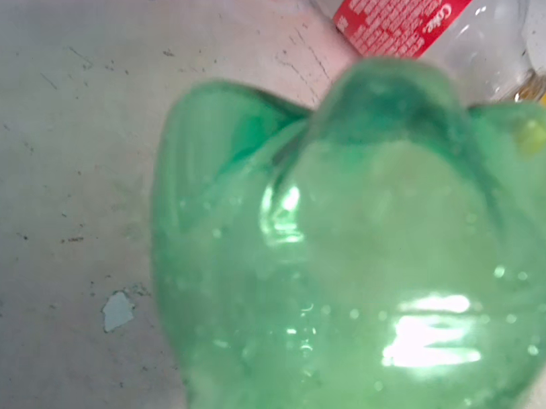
The spot at (80,343) is how far from the camera, in cm? Tell me briefly. Answer: Approximately 15 cm.
What depth does the camera see the spot at (149,348) at, in cm? Tell me briefly. Answer: Maybe 16 cm.
What is the depth value of the spot at (289,25), in cm? Tell me briefly. Answer: Somewhere near 20 cm.
How far does the camera sit from the spot at (115,394), in cm? Answer in a sentence. Answer: I'd estimate 15 cm.
